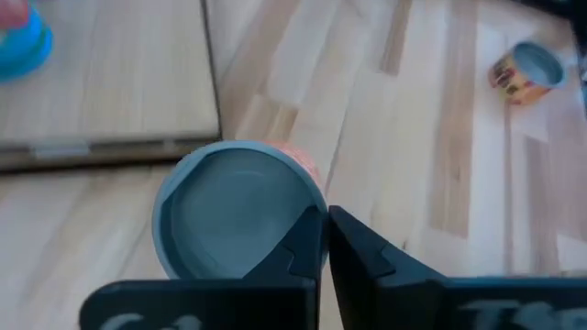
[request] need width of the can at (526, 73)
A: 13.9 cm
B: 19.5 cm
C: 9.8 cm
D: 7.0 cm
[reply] D
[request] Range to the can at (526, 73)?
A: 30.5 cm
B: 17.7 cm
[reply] A
